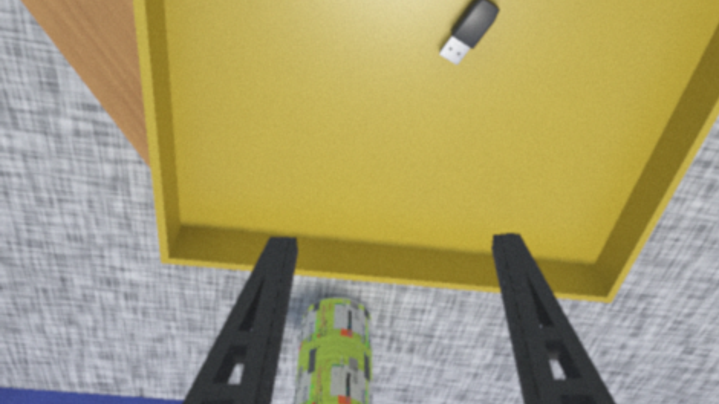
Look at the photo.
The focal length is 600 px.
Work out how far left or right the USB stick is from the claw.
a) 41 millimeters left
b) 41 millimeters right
b
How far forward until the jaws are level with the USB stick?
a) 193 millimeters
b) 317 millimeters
a
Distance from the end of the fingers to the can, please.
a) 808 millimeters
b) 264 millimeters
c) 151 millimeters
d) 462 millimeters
b
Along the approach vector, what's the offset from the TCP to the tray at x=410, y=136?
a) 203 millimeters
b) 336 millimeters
a
